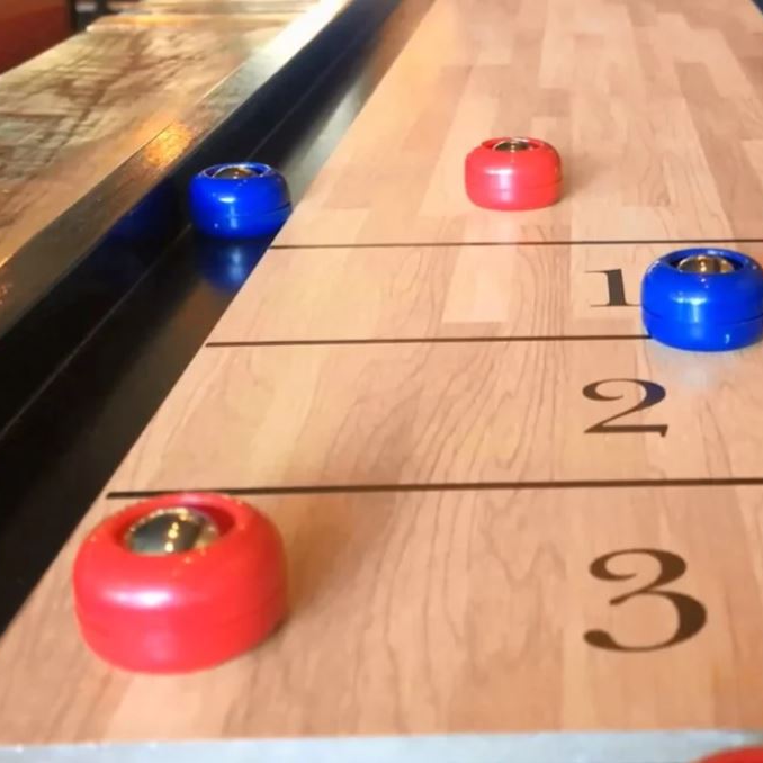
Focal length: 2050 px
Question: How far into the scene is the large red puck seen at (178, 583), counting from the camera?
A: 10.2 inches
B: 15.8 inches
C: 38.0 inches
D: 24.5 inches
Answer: D

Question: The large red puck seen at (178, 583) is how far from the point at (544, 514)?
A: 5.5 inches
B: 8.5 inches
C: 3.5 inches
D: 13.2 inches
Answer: A

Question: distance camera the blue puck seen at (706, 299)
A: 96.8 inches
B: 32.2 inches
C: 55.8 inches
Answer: B

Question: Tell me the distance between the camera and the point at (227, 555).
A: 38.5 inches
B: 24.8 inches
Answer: B

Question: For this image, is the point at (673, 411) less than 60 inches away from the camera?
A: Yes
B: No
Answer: A

